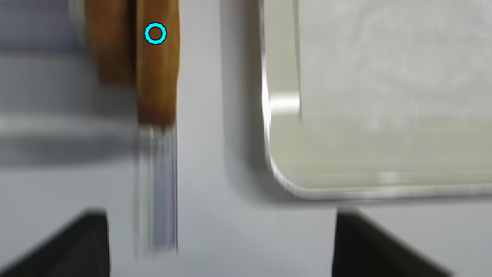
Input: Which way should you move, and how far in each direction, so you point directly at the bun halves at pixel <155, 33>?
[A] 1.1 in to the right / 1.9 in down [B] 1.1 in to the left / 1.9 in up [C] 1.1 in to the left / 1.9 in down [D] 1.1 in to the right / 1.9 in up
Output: [B]
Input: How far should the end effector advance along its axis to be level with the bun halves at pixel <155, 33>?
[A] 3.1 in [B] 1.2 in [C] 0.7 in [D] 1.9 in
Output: [A]
